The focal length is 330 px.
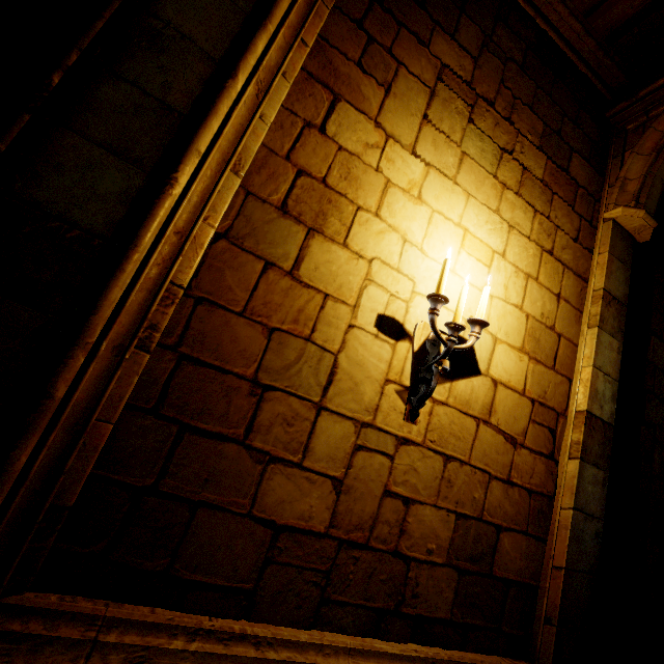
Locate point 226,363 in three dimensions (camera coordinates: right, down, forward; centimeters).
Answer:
(-51, 15, 162)

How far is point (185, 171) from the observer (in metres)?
1.42

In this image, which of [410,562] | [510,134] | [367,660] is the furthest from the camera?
[510,134]

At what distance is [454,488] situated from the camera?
207 cm

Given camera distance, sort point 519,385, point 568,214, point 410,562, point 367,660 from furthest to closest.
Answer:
point 568,214 > point 519,385 > point 410,562 > point 367,660

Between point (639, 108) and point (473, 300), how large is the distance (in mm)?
2900

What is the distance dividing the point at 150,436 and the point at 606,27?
196 inches

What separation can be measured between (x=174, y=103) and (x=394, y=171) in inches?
52.1

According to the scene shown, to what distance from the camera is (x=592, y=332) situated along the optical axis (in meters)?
2.71

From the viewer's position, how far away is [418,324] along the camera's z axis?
209 centimetres

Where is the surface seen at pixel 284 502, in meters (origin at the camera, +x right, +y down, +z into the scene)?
(-0.24, 0.85, 1.65)

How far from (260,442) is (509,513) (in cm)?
178

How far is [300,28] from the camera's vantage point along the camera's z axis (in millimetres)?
1944

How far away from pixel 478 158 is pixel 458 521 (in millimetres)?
2565

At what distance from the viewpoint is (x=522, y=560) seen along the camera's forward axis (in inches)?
87.6

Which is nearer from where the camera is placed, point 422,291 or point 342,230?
point 342,230

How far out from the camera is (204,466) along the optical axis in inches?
60.4

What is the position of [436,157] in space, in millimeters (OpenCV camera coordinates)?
(737, -1235, 2346)

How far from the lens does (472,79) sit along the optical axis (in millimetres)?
2623

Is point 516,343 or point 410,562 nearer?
point 410,562

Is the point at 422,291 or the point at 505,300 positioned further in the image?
the point at 505,300

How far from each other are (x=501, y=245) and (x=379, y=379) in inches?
58.2

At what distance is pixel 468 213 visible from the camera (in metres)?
2.41
